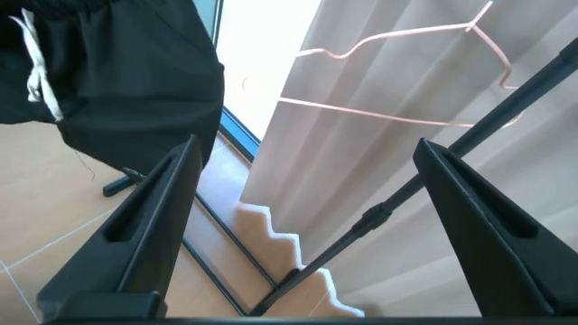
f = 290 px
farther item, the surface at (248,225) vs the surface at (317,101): surface at (248,225)
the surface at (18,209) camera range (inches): 42
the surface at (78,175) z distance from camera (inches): 47
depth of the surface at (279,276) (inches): 48
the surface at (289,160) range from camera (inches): 41
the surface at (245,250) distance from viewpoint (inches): 48
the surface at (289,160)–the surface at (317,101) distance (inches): 12
